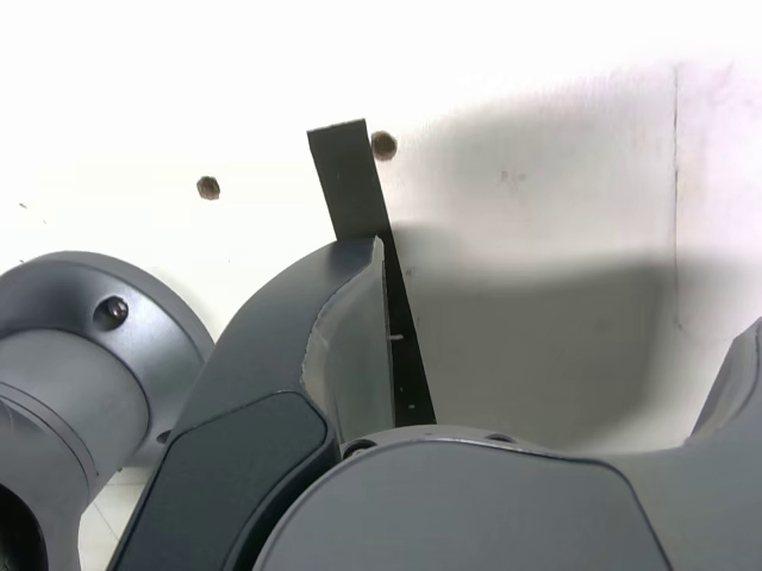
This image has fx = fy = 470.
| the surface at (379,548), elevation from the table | 12.0cm |
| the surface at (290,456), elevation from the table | 10.8cm |
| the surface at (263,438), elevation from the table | 10.5cm |
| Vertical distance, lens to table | 15.3cm |
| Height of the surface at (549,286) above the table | 0.0cm |
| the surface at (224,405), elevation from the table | 9.9cm |
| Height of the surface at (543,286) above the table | 0.0cm |
